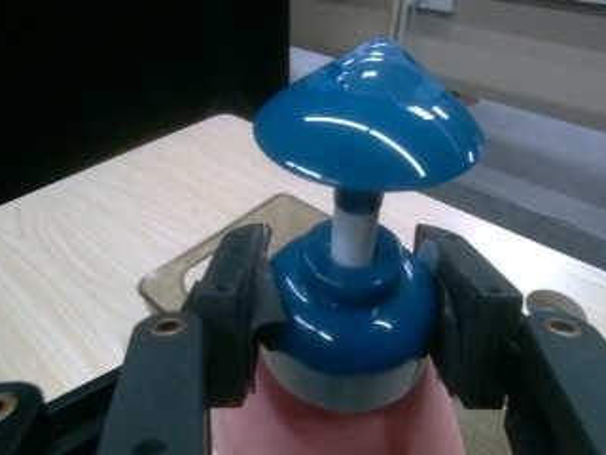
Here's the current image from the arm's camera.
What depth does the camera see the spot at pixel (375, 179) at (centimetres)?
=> 6.2
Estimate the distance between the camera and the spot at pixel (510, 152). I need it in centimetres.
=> 203.7
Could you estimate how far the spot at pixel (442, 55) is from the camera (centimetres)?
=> 163.8
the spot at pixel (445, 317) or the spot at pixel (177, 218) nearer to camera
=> spot at pixel (445, 317)
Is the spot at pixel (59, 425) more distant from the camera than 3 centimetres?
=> yes
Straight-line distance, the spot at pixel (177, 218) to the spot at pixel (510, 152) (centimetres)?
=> 198.9
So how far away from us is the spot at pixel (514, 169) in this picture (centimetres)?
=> 191.8
